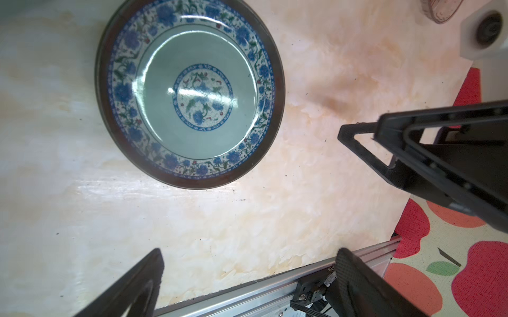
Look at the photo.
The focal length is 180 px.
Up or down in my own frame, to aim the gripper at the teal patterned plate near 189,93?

Go up.

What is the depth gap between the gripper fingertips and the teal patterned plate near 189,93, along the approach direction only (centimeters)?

9.9 cm forward.

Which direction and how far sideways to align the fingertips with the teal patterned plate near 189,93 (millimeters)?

About 50 mm to the left.

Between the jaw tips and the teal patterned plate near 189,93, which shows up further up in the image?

In the image, the teal patterned plate near 189,93 appears further up.

